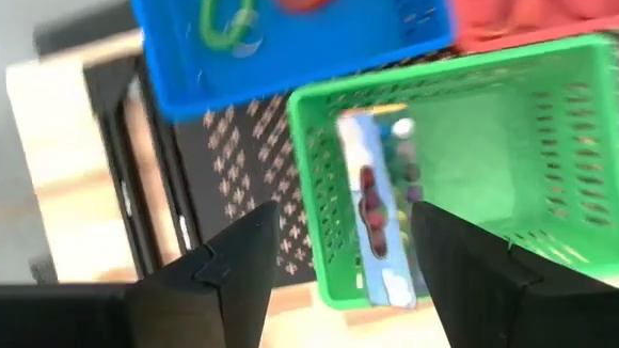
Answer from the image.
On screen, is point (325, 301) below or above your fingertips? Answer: below
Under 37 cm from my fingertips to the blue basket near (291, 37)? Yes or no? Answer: yes
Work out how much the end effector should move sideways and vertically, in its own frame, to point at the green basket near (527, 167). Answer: 12.1 cm to the right; 2.3 cm down
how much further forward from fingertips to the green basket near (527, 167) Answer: 10.4 cm
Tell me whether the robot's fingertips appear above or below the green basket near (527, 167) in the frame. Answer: below
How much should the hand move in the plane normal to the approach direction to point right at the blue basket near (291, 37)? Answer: 2.7 cm to the left; 5.3 cm up
